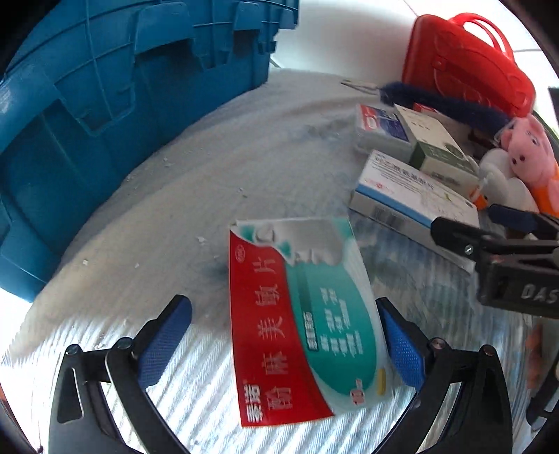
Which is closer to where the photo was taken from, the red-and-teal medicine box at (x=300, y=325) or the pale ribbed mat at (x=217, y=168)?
The red-and-teal medicine box.
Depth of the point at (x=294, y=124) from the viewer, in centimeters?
22.7 centimeters.
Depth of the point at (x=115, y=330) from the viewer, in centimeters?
9.6 centimeters.
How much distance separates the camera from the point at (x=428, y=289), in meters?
0.115 meters.
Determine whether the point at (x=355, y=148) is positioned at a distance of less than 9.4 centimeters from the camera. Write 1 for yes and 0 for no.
0
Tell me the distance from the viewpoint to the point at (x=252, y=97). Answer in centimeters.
28.7 centimeters.
